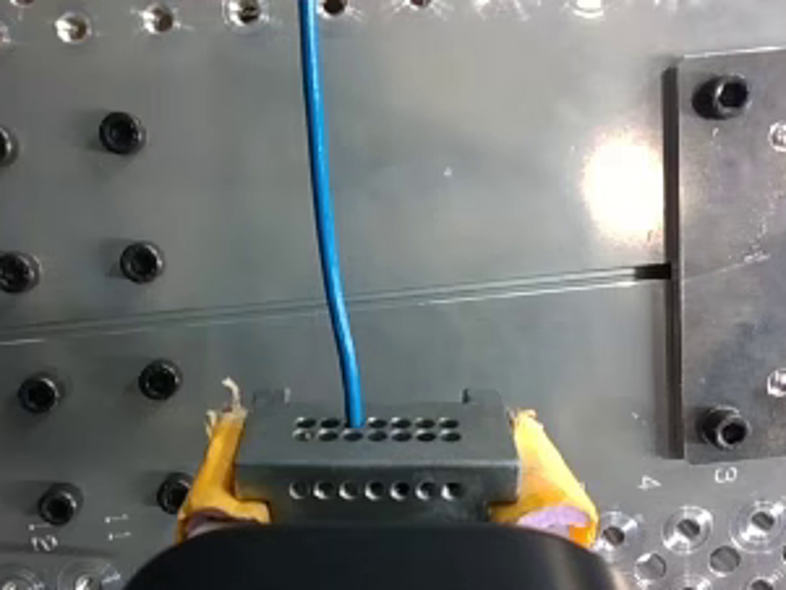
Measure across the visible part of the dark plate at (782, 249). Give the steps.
Real size ~ 9.9 cm
Edges: (778, 48), (778, 455)
Size in pixels = 455 - 48 = 407 px
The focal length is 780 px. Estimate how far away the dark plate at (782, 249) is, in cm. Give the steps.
Distance from the camera = focal length * real size / size in pixels = 780 * 9.9 / 407 = 19.0 cm
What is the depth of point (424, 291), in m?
0.196
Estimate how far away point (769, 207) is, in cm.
18.9
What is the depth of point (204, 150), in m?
0.188
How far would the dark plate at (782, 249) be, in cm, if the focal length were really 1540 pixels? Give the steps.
Distance from the camera = focal length * real size / size in pixels = 1540 * 9.9 / 407 = 37.5 cm
